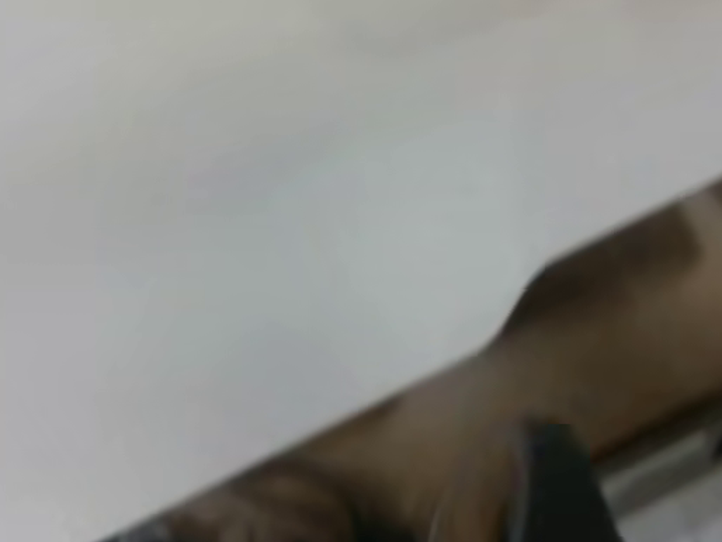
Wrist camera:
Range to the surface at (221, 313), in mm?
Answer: It's roughly 443 mm from the lens.
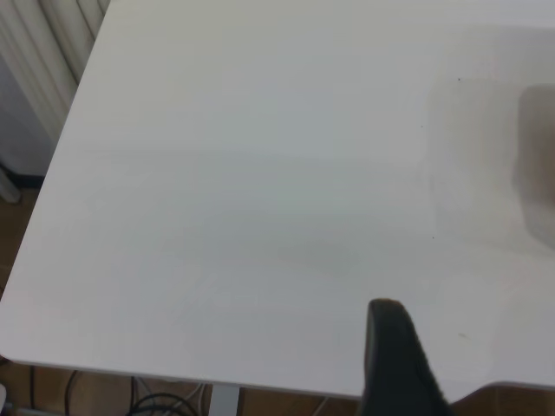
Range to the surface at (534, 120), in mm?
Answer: It's roughly 573 mm from the lens.
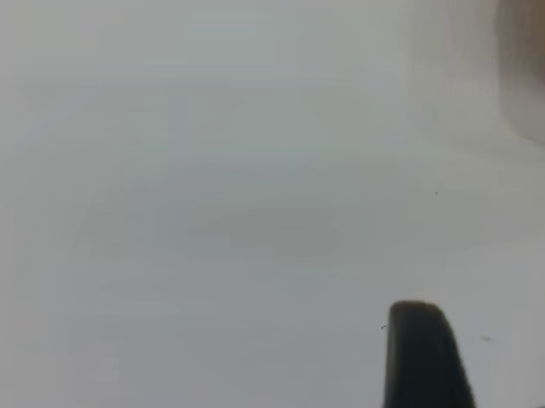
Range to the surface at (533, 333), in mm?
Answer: It's roughly 479 mm from the lens.
